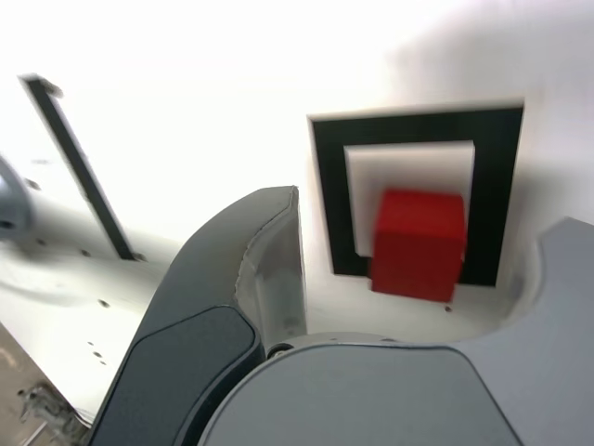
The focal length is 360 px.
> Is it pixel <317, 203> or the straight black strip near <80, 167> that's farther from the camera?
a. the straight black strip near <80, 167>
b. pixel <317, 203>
a.
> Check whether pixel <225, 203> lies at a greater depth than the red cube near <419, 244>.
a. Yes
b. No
a.
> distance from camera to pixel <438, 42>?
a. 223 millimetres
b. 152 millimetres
b.
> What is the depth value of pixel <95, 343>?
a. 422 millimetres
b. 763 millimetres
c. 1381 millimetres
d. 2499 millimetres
a.
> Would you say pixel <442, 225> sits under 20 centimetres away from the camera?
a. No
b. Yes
b.
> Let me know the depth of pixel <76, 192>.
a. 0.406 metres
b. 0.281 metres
b.
